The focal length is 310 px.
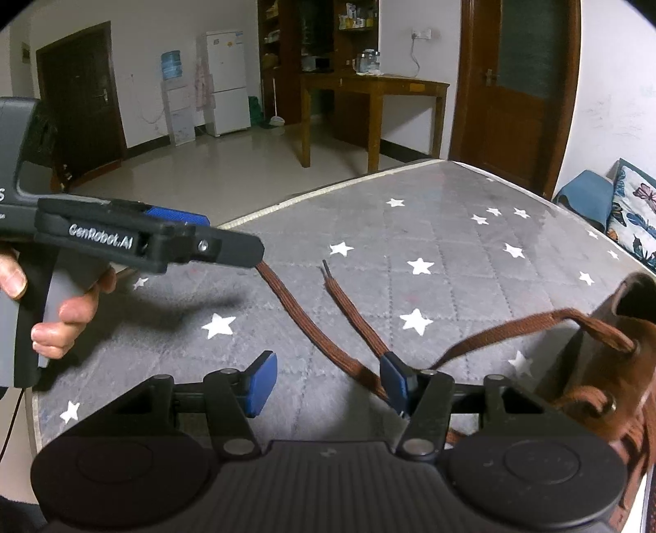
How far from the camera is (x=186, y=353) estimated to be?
0.198 metres

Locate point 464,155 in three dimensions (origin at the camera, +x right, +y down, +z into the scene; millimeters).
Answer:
(1070, -1012, 2065)

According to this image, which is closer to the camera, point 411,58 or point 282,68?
point 411,58

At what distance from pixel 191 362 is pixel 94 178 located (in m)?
4.075

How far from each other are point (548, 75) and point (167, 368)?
248.5 centimetres

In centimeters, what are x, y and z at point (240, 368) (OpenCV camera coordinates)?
(-5.8, 5.6, 19.0)

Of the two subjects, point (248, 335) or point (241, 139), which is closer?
point (248, 335)

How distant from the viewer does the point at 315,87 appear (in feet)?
6.184

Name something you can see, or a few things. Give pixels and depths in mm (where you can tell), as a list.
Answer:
- brown leather boot (607, 369)
- grey star-printed mattress (451, 230): 323 mm

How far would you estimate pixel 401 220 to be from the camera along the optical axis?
1.107ft

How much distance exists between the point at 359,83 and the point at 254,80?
271.4 centimetres

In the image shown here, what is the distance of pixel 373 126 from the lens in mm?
1655

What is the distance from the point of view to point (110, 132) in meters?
2.709

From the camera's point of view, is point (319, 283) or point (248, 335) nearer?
point (248, 335)

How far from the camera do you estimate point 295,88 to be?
3412mm

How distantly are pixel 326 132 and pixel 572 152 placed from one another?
265.5 cm

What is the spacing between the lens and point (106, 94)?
2.386 metres

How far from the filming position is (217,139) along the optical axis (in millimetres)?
3275
